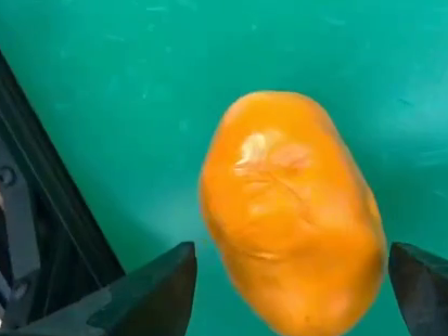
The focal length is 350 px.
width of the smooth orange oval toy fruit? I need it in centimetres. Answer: about 5.5 centimeters
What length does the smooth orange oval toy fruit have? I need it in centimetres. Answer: about 8.7 centimeters
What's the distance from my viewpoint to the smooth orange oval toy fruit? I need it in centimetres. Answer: about 11.0 centimeters
